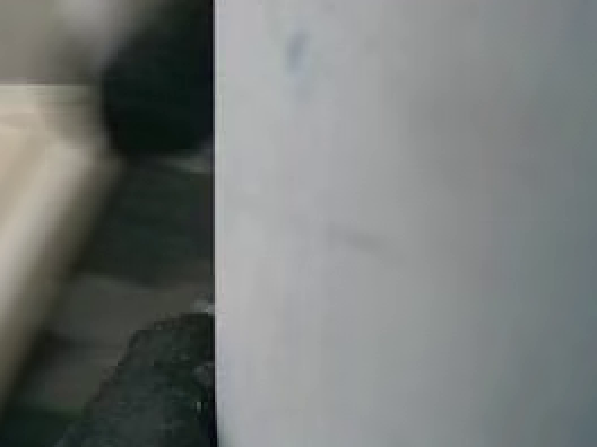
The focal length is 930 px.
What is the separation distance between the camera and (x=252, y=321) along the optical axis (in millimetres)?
66

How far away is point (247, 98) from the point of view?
63 millimetres

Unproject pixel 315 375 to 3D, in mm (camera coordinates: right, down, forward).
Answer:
(1, 10, 62)

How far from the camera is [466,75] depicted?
55mm

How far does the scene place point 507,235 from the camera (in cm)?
5.7

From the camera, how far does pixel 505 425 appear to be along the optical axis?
0.059 m

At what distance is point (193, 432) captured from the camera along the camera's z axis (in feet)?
0.224

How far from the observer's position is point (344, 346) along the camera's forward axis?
0.061 meters

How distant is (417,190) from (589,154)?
11 millimetres

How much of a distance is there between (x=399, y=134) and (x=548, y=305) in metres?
0.015

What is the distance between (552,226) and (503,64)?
0.035 feet

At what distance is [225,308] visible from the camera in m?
0.069

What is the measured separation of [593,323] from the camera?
0.059 metres

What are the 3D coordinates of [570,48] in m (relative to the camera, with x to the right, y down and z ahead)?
(0.016, -0.011, 0.055)

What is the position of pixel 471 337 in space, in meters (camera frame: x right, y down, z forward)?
(0.011, 0.007, 0.058)
